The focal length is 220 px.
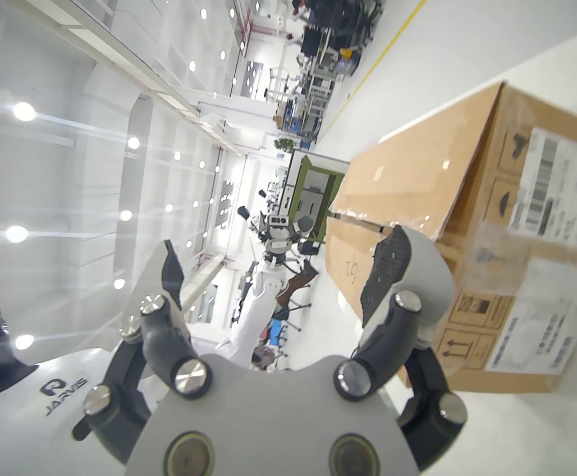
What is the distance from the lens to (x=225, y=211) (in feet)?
23.106

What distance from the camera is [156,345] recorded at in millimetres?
66

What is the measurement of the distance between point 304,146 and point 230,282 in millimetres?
4604

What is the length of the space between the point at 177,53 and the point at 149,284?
18.656 feet

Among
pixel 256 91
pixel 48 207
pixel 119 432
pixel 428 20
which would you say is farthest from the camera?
pixel 256 91

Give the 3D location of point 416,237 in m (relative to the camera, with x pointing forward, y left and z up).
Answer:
(0.088, -0.058, -0.003)

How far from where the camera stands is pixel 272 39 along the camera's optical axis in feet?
18.481

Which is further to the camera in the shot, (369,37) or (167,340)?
(369,37)

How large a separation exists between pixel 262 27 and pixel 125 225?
244.83 inches

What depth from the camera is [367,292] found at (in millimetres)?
92

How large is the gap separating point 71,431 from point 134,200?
5010 millimetres

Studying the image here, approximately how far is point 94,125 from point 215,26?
373.7cm

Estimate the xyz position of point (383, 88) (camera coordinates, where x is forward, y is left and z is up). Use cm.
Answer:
(236.7, -121.8, 165.1)

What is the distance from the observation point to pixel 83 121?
10.197 feet

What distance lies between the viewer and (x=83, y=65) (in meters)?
2.804

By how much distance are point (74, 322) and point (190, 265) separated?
322.6cm

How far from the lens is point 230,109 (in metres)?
5.575

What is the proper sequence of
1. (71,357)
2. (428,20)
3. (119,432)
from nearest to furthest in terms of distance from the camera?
(119,432) → (71,357) → (428,20)

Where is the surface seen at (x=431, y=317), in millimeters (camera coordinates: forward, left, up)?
(74, -55, -32)

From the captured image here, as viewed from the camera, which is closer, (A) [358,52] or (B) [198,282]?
(A) [358,52]

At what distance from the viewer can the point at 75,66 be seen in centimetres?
271.7

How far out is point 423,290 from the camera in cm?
7.5
